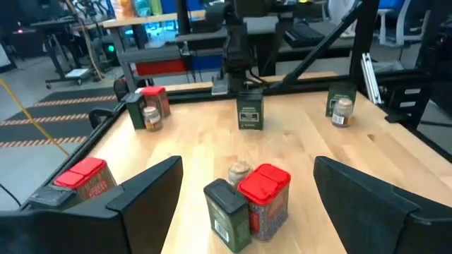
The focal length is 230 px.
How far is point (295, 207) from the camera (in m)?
0.349
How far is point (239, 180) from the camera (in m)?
0.351
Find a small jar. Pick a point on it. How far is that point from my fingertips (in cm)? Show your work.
Where the fingertips would meet: pixel (249, 169), depth ~ 11.0 cm
Small jar: pixel (342, 111), depth ~ 50.9 cm
Forward = object depth - fingertip depth = 50.9 - 11.0 = 39.9 cm
Right of the fingertips ~ 24.7 cm
Down from the fingertips ~ -5.8 cm
Straight-line distance = sqrt(forward**2 + right**2 + down**2) = sqrt(39.9**2 + 24.7**2 + (-5.8)**2) = 47.3 cm
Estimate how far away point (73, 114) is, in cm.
283.5
